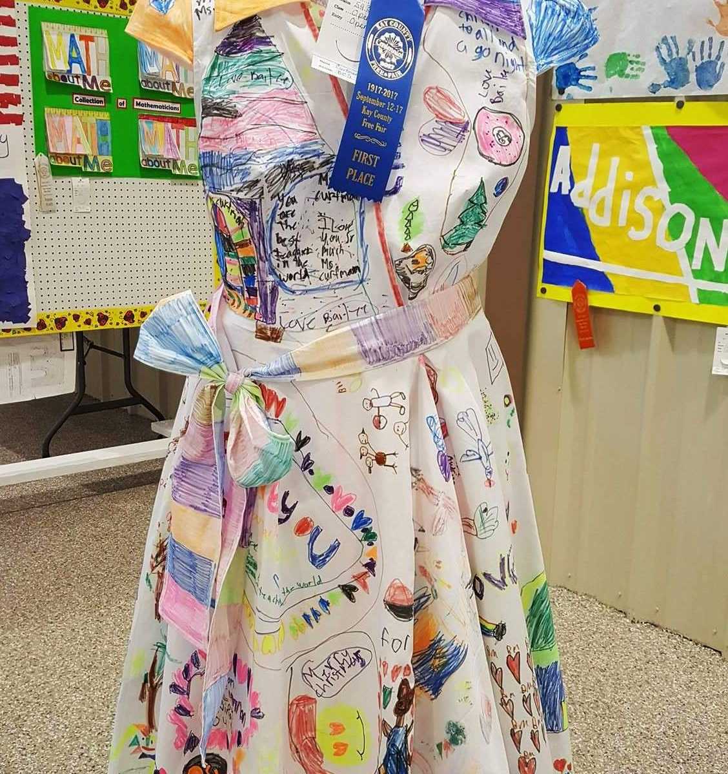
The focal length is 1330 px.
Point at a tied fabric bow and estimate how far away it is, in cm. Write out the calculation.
Position in the image: (208, 461)
Endpoints: (190, 291), (205, 647)
Apparent size = √((205 - 190)² + (647 - 291)²) = 356 px
Physical size ≈ 36.0 cm
Depth = focal length × physical size / apparent size = 1330 × 36.0 / 356 = 134.5 cm
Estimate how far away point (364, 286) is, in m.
1.29
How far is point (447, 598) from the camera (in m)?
1.32
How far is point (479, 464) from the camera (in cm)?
134.5
